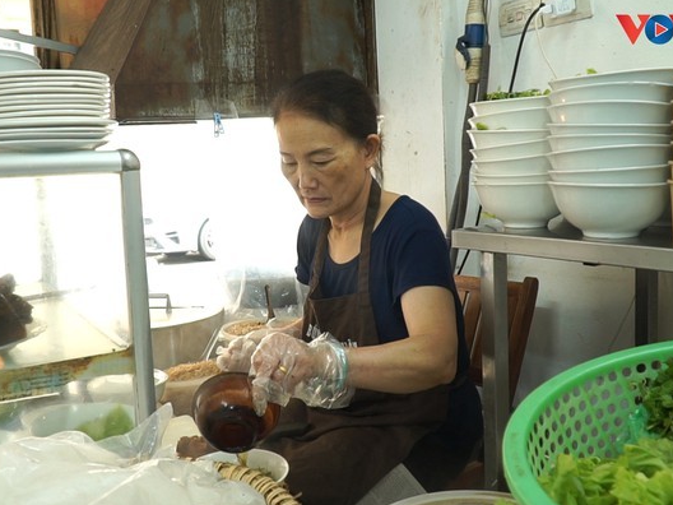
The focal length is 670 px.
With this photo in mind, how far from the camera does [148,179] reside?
3160 mm

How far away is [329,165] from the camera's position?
5.66 feet

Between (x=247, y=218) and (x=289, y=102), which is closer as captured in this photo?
(x=289, y=102)

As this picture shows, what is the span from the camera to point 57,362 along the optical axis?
1.36 metres

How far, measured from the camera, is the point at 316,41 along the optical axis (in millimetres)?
2897

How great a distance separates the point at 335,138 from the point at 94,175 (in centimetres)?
62

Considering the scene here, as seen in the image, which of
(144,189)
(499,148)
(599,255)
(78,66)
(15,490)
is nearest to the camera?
(15,490)

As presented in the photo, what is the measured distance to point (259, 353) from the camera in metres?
1.42

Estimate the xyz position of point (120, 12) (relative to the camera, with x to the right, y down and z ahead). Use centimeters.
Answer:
(-84, -94, 257)

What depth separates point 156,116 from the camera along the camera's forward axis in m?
2.67

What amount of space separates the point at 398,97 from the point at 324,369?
166 cm

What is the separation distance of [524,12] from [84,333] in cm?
175

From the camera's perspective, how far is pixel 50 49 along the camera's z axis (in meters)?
2.56

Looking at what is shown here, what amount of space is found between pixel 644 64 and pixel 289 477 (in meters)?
1.51

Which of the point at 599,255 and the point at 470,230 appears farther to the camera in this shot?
the point at 470,230

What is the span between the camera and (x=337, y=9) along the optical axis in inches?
115

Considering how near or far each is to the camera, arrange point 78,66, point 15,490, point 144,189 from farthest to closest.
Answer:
point 144,189, point 78,66, point 15,490

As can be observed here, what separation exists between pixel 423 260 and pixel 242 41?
158cm

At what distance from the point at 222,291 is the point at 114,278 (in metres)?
1.61

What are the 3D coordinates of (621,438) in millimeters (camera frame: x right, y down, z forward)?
(443, 289, 1063)

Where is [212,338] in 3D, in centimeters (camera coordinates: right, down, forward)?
(-49, 34, 261)

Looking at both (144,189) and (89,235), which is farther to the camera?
(144,189)

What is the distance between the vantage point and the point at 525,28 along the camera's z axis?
2.26 metres
